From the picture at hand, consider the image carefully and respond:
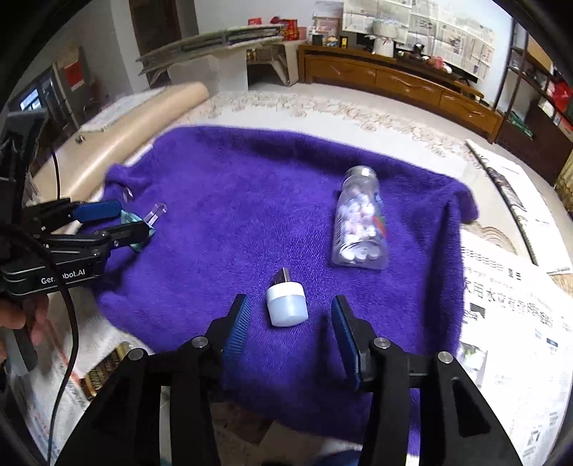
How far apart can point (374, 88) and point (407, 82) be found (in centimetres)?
29.4

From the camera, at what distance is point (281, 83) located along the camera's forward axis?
162.6 cm

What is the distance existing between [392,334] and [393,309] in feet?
0.060

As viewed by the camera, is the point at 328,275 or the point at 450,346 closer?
the point at 450,346

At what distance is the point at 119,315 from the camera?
0.357ft

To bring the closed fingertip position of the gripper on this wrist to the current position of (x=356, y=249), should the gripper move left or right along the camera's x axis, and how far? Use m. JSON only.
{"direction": "right", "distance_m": 0.044}

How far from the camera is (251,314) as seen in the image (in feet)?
0.458

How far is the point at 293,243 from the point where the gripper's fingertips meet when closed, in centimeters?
5.4

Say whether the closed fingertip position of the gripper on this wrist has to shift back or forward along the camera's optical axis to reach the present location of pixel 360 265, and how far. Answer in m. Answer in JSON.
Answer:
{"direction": "forward", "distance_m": 0.021}

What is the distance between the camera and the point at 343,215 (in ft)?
0.525

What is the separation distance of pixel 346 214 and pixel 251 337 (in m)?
0.108

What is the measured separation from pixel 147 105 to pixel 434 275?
1.790 ft

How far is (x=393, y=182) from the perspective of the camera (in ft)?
0.598

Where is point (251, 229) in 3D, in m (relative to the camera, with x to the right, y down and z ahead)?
(-0.032, -0.012, 0.177)

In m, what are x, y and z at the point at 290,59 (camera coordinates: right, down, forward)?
(-0.001, -1.570, 1.380)

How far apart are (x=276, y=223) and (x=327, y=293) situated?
0.231 feet

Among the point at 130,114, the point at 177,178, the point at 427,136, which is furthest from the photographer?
the point at 130,114

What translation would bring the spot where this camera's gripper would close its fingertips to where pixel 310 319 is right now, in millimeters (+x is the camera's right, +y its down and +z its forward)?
(12, 12, 7)

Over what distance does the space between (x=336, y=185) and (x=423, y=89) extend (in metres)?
1.856

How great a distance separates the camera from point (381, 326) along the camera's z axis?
13.1 cm

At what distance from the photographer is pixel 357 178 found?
0.540ft

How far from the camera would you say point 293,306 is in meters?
0.121

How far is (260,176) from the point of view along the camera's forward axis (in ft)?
0.699

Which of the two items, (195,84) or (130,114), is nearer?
(130,114)

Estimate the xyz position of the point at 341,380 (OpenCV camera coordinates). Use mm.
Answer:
(30, 82, 113)

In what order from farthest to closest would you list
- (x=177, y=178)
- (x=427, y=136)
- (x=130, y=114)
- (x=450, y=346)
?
1. (x=130, y=114)
2. (x=427, y=136)
3. (x=177, y=178)
4. (x=450, y=346)

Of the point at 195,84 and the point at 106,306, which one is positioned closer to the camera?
the point at 106,306
